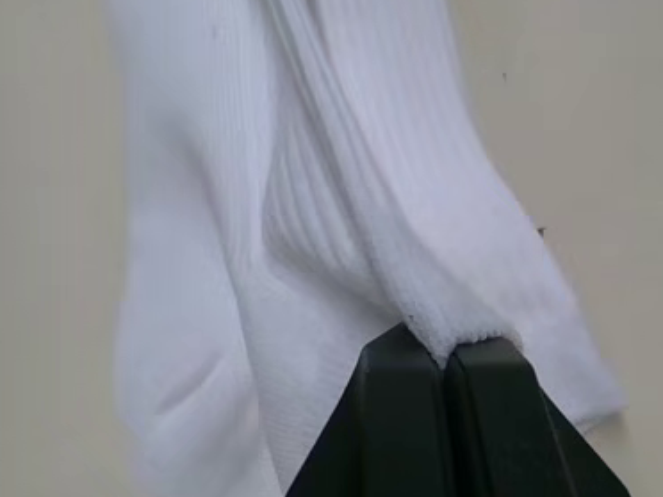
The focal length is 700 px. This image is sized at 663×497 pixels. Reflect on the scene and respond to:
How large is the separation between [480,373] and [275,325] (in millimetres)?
57

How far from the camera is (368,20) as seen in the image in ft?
0.510

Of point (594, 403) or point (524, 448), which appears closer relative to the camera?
point (524, 448)

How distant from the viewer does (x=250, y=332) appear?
0.125m

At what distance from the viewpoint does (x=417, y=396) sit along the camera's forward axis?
0.069 meters

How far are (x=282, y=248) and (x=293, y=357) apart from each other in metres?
0.020

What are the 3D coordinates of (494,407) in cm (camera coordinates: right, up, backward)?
(1.6, -1.6, -6.7)

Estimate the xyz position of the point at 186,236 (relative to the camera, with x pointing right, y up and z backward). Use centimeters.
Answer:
(-2.9, 0.2, -14.4)

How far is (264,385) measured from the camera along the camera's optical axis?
0.122 metres

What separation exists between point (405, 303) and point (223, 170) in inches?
2.40

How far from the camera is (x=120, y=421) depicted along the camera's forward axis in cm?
13.8

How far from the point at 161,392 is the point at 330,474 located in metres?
0.077

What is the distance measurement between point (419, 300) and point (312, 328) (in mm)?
31

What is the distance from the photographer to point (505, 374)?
0.234 ft

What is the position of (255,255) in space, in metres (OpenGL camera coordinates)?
(-0.014, -0.001, -0.129)

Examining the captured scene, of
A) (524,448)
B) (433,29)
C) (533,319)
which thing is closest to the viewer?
(524,448)

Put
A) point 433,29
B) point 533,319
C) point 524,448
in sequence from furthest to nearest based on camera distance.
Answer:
point 433,29
point 533,319
point 524,448

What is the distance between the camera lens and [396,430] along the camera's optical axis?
6.6cm

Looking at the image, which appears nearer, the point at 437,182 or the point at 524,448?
the point at 524,448

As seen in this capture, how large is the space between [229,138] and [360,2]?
0.147 ft

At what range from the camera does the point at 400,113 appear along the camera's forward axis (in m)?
0.143

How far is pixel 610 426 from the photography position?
12.8 centimetres
